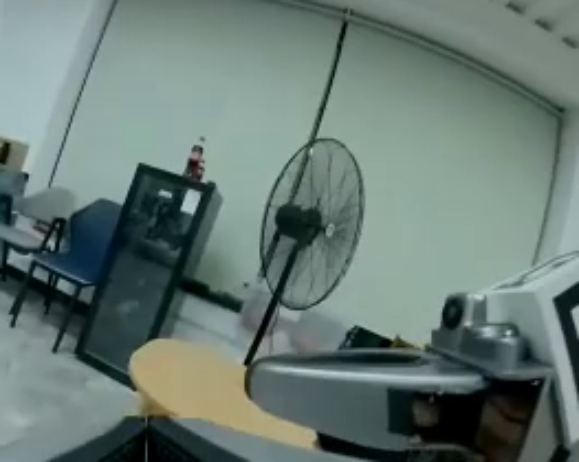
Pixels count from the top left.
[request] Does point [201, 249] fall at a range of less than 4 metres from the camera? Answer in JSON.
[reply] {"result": true}
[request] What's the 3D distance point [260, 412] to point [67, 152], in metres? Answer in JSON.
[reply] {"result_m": 2.31}
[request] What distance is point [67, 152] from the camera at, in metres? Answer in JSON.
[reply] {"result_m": 2.11}
